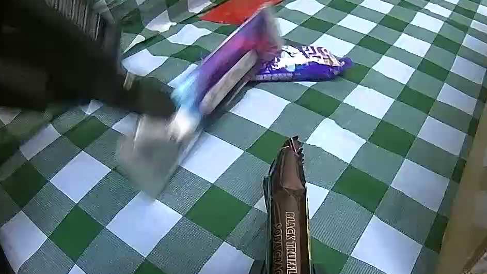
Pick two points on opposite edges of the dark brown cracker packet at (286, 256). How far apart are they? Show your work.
Actual size ≈ 1.5 cm
Edges: (267, 257), (309, 256)
Size in the image = sqrt((309 - 267)^2 + (257 - 256)^2) = 42 px
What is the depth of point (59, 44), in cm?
11.2
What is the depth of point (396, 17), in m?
0.39
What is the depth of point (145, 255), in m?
0.19
